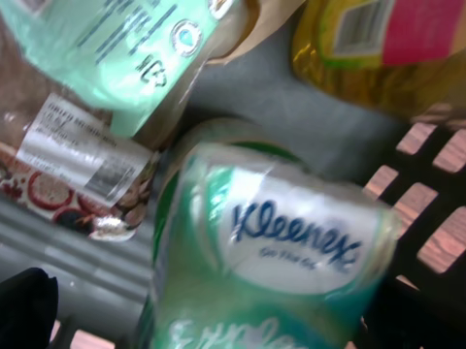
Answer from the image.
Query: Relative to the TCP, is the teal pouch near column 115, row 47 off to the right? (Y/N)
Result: N
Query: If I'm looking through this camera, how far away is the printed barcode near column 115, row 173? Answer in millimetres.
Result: about 143mm
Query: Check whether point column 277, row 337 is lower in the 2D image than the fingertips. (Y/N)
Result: Y
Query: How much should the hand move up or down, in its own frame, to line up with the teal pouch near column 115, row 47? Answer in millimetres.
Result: up by 64mm
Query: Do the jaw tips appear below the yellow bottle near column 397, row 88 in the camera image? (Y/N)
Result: Y
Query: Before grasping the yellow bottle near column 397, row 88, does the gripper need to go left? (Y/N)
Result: N
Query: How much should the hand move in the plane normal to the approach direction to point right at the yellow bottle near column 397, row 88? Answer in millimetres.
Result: right by 60mm; up by 54mm
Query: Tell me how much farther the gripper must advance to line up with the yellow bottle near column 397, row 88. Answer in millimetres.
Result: about 25mm
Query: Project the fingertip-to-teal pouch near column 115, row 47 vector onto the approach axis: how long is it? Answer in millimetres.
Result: about 46mm
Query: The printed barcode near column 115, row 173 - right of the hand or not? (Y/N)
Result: N
